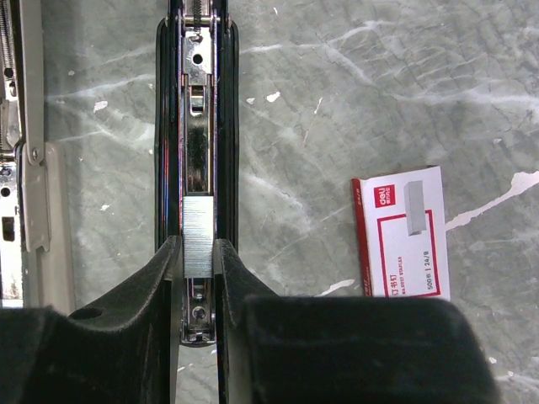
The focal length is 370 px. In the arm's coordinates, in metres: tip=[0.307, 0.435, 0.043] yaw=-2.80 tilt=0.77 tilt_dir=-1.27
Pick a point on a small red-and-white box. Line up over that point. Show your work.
Small red-and-white box: pixel (398, 198)
Going straight down, the gripper lands at: (201, 246)
Gap right in the image ≈ 0.092 m
Gap up in the image ≈ 0.017 m
Image right, in the arm's axes = (cos(yaw), sin(yaw)) = (cos(-2.80), sin(-2.80)) = (-0.942, -0.335)
Image up, in the arm's axes = (-sin(yaw), cos(yaw)) = (0.335, -0.942)
Move = gap right · image right + gap up · image up = 0.092 · (-0.942, -0.335) + 0.017 · (0.335, -0.942) = (-0.081, -0.047) m
New position = tip + move = (0.307, 0.435) + (-0.081, -0.047) = (0.226, 0.388) m
Distance to move = √((-0.081)² + (-0.047)²) = 0.094 m
Lined up already (within 0.02 m)? 0.094 ≥ 0.02, so no
